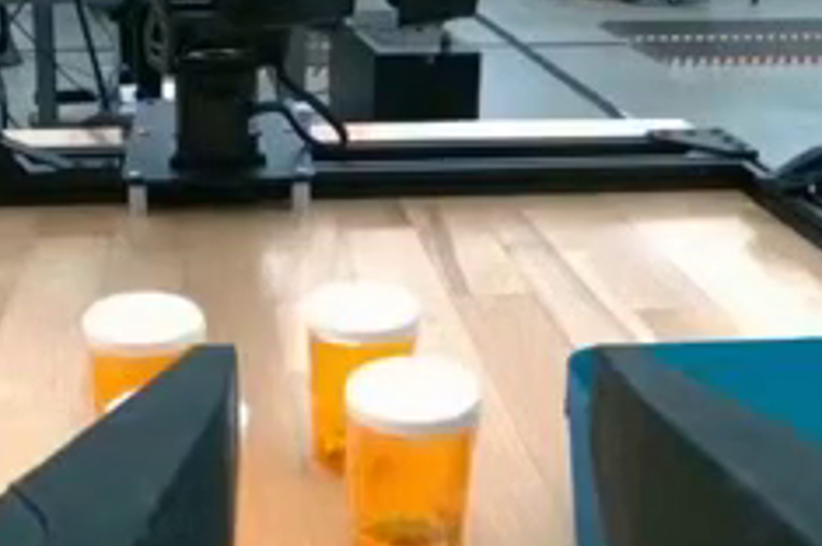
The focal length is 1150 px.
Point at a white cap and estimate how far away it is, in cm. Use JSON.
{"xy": [414, 393], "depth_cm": 37.8}
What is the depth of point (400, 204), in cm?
76.9
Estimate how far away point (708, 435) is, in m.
0.085
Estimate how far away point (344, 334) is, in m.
0.429
